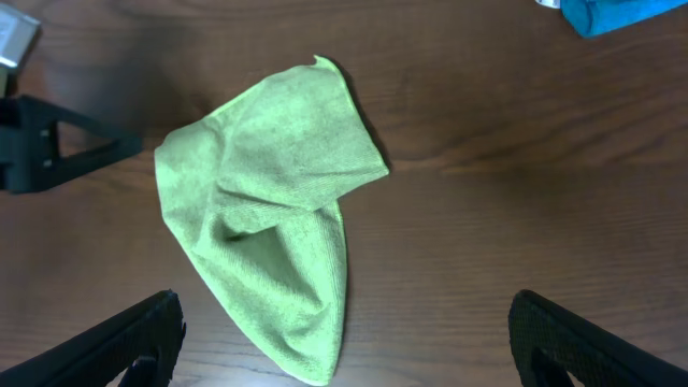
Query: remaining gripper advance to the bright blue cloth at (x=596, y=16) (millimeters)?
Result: 288mm
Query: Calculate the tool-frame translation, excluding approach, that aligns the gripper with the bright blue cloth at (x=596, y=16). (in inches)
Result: 9.2in to the right / 3.4in up
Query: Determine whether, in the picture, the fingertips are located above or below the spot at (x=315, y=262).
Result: below
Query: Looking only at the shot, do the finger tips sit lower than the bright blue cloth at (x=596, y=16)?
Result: yes
